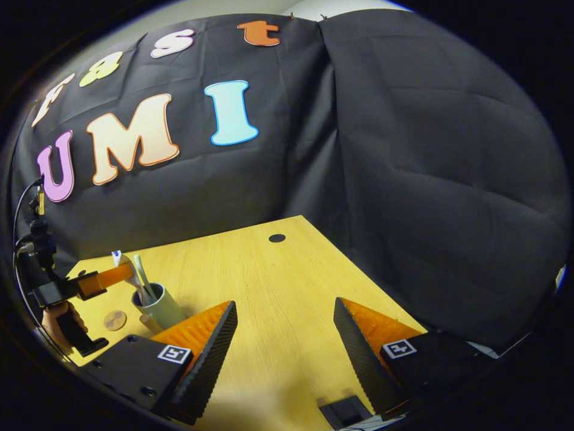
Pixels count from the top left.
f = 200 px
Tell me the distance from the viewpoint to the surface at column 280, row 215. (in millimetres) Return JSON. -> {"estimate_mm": 794}
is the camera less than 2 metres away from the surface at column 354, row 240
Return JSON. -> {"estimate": true}
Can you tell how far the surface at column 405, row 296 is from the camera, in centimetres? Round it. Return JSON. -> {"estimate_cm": 61}
